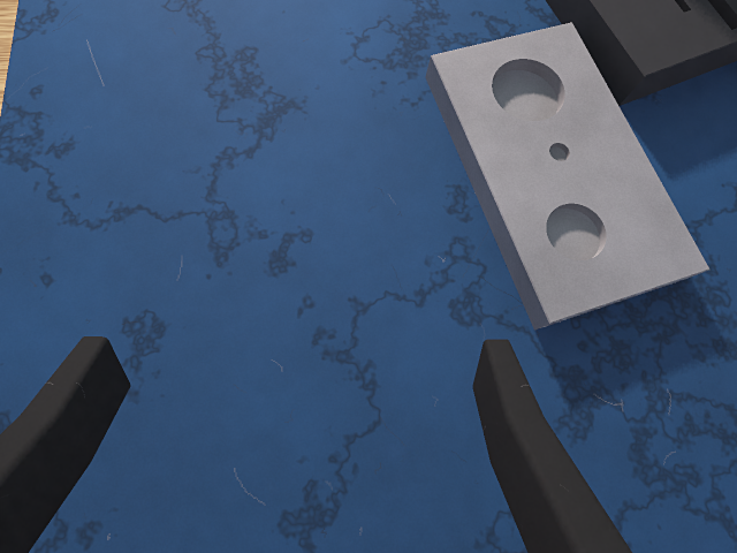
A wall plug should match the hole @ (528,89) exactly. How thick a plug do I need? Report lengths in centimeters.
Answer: 4 cm
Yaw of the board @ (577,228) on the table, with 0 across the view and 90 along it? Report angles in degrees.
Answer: 72 deg
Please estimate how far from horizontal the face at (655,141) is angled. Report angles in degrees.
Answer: 0 deg
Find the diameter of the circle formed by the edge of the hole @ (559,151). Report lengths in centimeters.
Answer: 1 cm
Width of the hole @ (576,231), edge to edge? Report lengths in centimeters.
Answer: 3 cm
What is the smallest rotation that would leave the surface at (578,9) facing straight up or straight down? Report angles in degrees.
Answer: 90 deg
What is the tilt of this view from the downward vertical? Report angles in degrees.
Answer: 17 deg
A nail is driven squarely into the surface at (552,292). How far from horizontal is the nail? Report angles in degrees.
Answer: 90 deg
